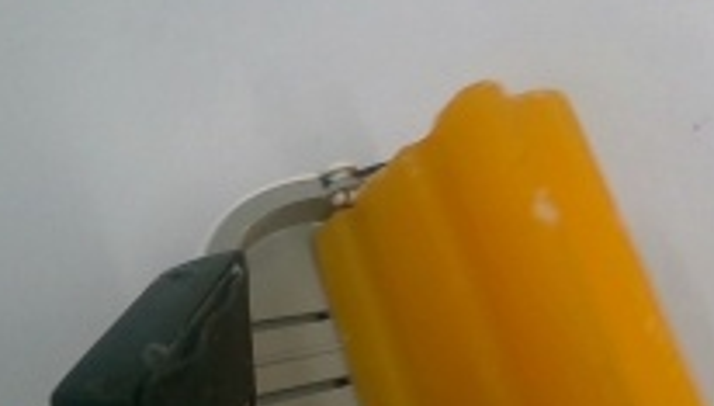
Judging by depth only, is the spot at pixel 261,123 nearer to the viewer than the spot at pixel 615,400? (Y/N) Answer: N
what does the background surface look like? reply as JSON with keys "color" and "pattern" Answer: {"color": "light grey-white", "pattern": "plain"}
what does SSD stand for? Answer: Solid-state drive
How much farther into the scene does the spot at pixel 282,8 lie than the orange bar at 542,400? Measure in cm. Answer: 12.8
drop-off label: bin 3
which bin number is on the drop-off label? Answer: The drop-off label says bin 3.
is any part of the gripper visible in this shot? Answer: Yes
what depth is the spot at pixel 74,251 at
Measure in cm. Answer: 21.6
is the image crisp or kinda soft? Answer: Soft and a bit blurry
